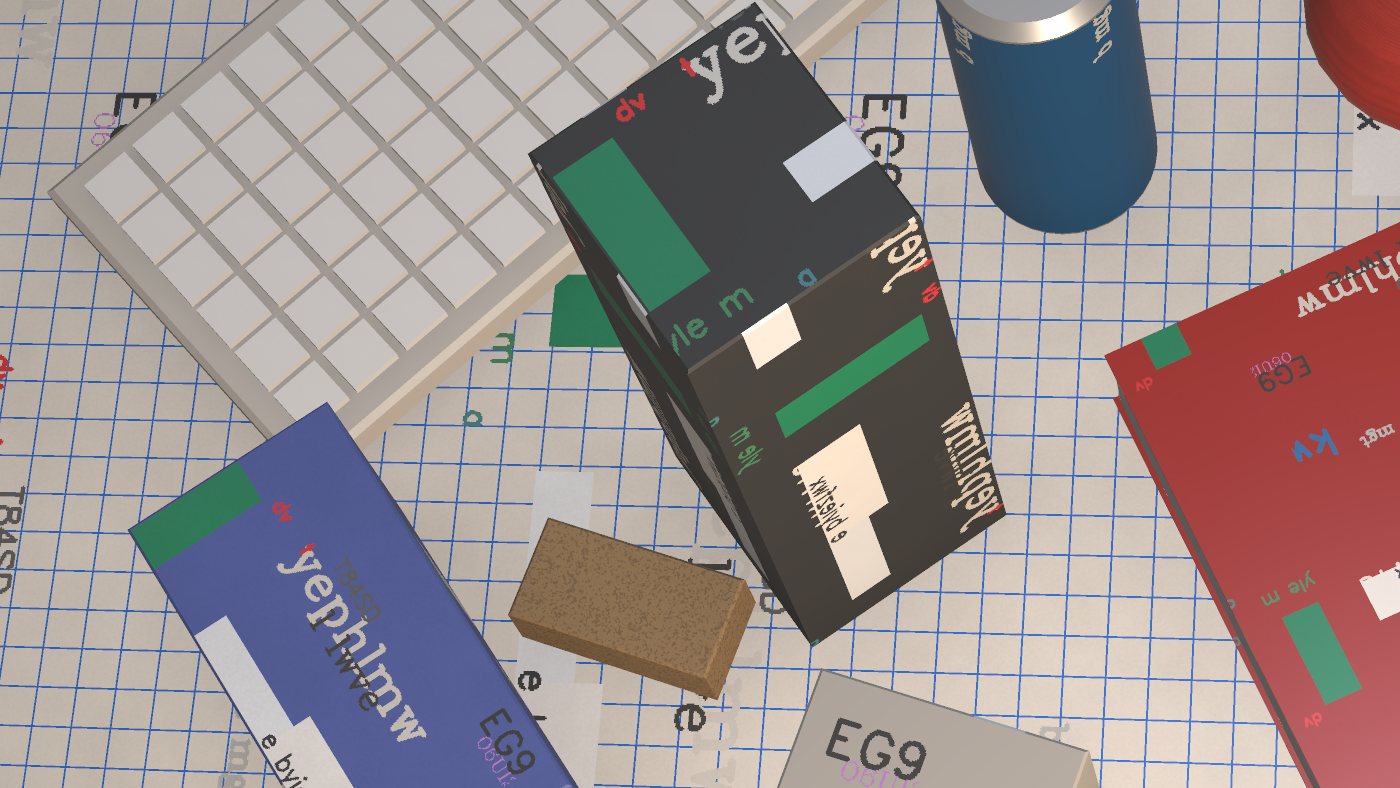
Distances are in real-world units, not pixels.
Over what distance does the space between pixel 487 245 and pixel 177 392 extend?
4.13 inches

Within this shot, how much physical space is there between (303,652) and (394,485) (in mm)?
119

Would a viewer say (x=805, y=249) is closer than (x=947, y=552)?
Yes

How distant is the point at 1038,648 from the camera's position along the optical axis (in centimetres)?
115.3

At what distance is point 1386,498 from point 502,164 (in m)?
0.283

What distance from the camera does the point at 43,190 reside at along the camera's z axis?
1260mm

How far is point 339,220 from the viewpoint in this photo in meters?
1.220

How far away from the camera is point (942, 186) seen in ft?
3.970

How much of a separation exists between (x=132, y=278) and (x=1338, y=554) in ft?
1.215

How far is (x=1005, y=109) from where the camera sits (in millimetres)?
1120

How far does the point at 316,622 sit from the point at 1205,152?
0.989 feet

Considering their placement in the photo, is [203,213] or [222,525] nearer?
[222,525]

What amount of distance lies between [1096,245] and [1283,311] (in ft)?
0.243

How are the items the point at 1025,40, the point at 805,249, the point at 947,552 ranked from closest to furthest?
the point at 805,249 < the point at 1025,40 < the point at 947,552

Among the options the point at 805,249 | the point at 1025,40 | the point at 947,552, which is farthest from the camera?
the point at 947,552

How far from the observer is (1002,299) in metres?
1.194

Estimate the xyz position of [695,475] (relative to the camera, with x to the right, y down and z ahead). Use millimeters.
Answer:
(-1, 23, 1165)

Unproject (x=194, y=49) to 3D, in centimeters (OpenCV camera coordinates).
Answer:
(-15.6, -10.7, 126.9)

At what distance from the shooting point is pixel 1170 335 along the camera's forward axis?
45.05 inches

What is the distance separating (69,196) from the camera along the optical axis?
48.89 inches

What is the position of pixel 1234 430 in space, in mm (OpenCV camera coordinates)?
(147, 10, 1131)

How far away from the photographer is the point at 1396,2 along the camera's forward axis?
1.132m

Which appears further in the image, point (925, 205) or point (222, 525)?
point (925, 205)
